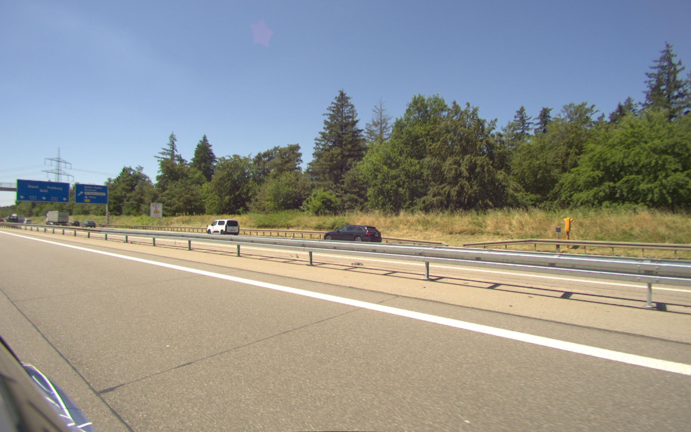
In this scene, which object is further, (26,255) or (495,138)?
(495,138)

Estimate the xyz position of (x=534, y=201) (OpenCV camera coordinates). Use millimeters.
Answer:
(22505, -1559, 41602)

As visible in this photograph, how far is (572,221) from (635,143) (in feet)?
52.0

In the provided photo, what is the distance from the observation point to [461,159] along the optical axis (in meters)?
42.8

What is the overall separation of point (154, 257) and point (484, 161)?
34.3m

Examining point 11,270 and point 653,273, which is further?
point 11,270

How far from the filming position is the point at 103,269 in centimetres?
1046

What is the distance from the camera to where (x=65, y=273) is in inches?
388

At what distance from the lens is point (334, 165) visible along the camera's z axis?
6245 centimetres

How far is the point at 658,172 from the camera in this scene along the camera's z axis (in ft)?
97.5

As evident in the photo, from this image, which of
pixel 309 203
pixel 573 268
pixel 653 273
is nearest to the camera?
pixel 653 273

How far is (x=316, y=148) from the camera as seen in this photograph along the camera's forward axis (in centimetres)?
6566

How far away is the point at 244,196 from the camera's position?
7742 cm

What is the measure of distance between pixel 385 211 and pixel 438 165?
378 inches

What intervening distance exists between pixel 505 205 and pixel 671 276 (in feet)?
125

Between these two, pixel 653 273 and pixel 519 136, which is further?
pixel 519 136

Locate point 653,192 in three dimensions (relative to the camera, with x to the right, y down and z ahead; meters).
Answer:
(25.59, -1.74, 29.31)

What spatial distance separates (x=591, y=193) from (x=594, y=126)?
976cm

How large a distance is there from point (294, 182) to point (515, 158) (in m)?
34.6

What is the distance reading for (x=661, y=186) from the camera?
2902 centimetres

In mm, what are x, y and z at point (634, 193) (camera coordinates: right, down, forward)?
(26786, -1858, 32682)

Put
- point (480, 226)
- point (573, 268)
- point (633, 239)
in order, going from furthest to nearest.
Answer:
point (480, 226), point (633, 239), point (573, 268)

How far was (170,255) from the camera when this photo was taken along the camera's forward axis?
14.6 m
